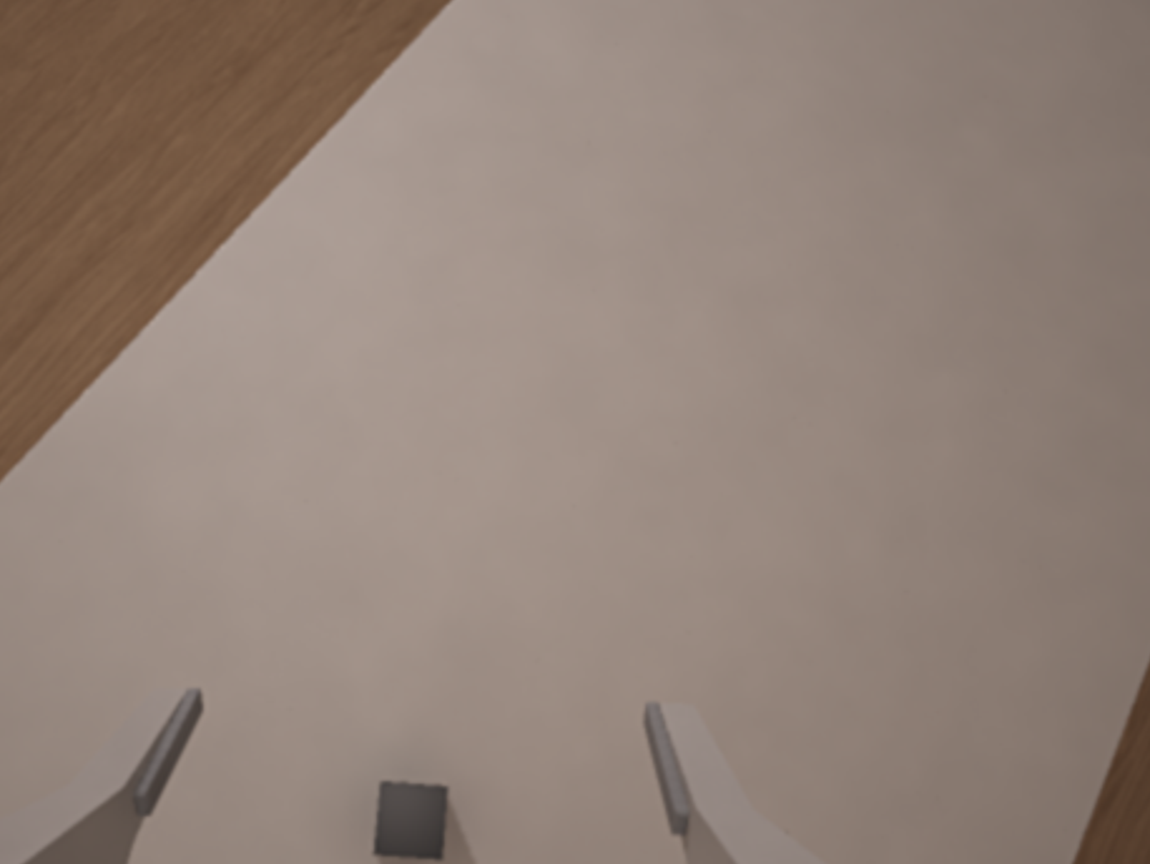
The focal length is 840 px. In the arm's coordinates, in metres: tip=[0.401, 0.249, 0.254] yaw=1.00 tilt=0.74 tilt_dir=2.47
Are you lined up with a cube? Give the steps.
Cube: pixel (410, 820)
Going straight down, the gripper lands at: (401, 751)
Gap right in the image ~ 0.005 m
Gap up in the image ~ -0.032 m
Image right, in the arm's axes = (cos(yaw), sin(yaw)) = (cos(1.00), sin(1.00)) = (0.540, 0.841)
Image up, in the arm's axes = (-sin(yaw), cos(yaw)) = (-0.841, 0.540)
Move = gap right * image right + gap up * image up = 0.005 * (0.540, 0.841) + (-0.032) * (-0.841, 0.540) = (0.030, -0.013) m
Target = tip + move = (0.401, 0.249) + (0.030, -0.013) = (0.431, 0.236) m
Length of the move = sqrt(0.030**2 + (-0.013)**2) = 0.033 m
Lined up (within 0.02 m)? 0.033 >= 0.02, so no
